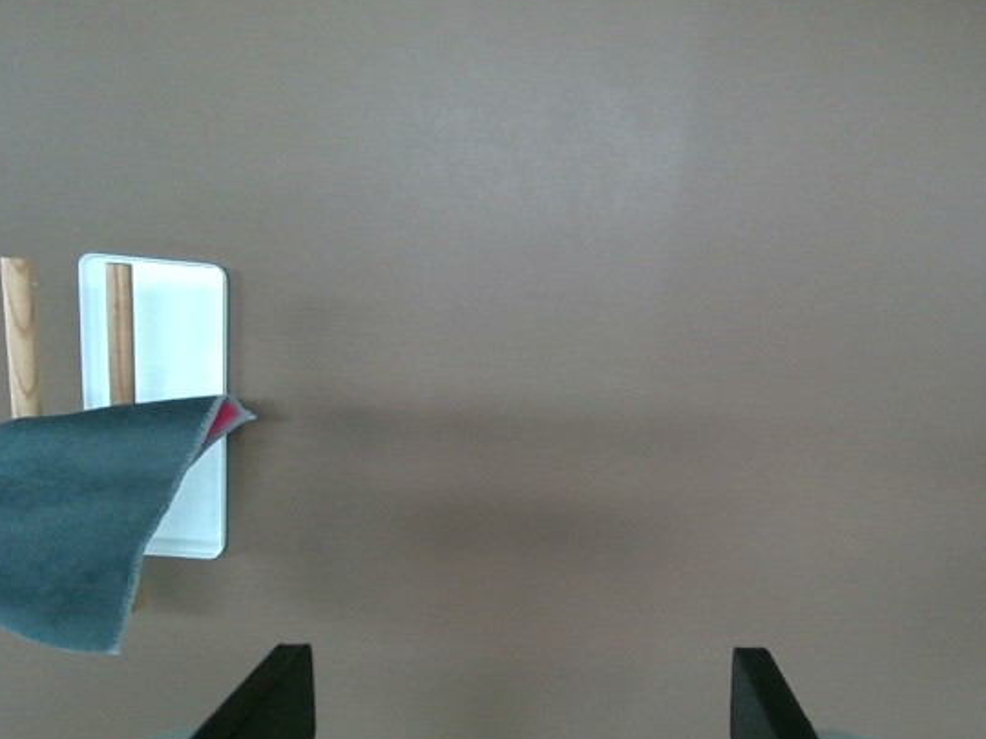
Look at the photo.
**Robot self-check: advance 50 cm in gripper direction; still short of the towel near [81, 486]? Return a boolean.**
false

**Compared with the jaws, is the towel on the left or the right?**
left

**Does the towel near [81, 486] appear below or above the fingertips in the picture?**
above

